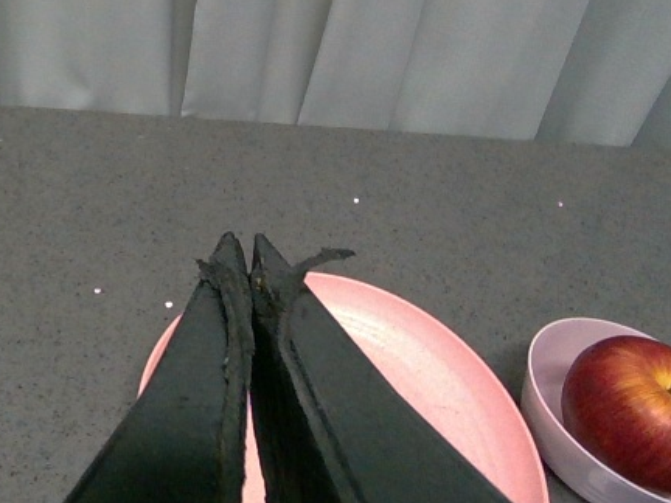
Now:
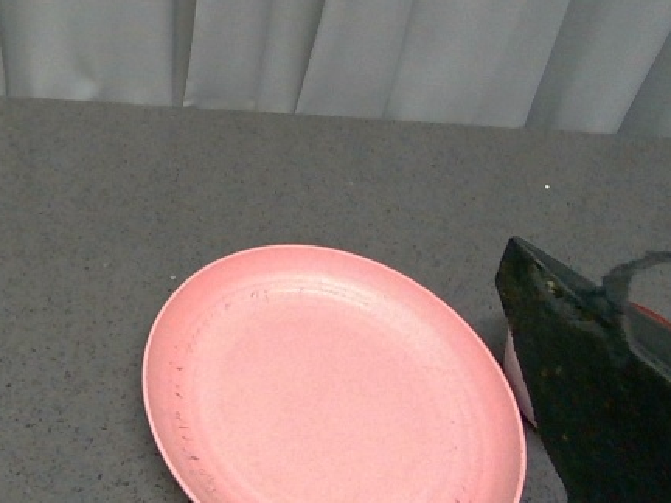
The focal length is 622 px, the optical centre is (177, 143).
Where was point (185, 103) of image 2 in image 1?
[183, 113]
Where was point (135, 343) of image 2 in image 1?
[129, 379]
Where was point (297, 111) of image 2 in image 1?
[299, 121]
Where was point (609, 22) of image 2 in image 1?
[626, 32]
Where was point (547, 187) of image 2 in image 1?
[560, 204]
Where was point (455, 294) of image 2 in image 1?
[468, 322]
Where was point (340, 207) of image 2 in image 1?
[345, 226]
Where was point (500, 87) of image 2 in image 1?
[511, 98]
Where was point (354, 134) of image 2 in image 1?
[359, 146]
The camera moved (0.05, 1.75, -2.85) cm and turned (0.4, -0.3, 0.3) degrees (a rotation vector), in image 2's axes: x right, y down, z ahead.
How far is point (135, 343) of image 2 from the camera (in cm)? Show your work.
In image 1: (129, 379)
Lens distortion: small
Corrected for the turn = (129, 379) rotated by (-0.4, 0.3, -0.3) degrees = (133, 384)
Parallax in y = 384 − 343 = 41 px
Pixels from centre = 384 − 143 = 241 px
Depth = (focal length × move down − pixels from centre × move ahead) ÷ parallax = (622 × 1.75 − 241 × (-2.85)) ÷ 41 = (1088.5 − (-686.85)) ÷ 41 = 1775.35 ÷ 41 = 43.3 cm
